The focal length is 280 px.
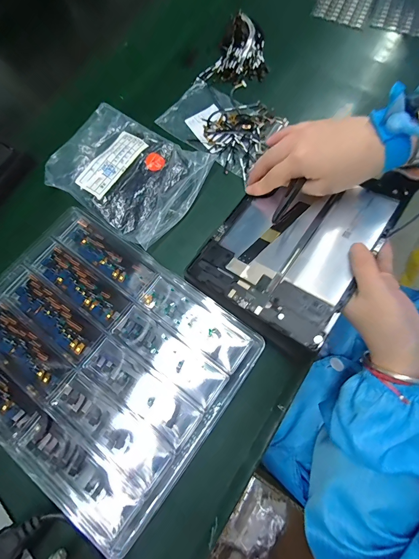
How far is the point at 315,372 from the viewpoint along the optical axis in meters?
0.39

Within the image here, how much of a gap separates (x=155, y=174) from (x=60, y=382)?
0.841ft

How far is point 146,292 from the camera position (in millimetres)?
307

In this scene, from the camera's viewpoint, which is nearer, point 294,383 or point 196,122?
point 294,383

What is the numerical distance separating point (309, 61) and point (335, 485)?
546 mm

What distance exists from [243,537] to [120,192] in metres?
0.90

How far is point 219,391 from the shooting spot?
0.884ft

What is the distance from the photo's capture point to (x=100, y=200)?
333mm

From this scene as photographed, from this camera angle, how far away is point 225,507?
0.26m

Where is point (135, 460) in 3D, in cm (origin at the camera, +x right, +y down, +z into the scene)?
(-6.8, 16.7, 25.5)

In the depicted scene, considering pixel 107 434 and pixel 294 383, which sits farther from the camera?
pixel 294 383

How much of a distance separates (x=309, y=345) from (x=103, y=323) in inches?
8.01

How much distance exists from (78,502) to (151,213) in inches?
11.59

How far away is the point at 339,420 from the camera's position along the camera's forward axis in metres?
0.26

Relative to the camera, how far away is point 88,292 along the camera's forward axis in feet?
1.00

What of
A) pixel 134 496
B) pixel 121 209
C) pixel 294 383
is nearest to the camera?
pixel 134 496

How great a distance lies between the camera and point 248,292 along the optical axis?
0.27 m

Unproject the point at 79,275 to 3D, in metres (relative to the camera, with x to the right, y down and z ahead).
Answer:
(-0.147, -0.005, 0.312)

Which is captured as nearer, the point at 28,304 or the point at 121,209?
the point at 28,304

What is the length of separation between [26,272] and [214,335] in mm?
224

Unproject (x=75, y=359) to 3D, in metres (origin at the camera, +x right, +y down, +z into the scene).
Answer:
(-0.135, 0.081, 0.281)

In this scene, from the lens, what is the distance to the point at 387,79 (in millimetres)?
409

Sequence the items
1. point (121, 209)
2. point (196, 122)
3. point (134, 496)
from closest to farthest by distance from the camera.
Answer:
1. point (134, 496)
2. point (121, 209)
3. point (196, 122)
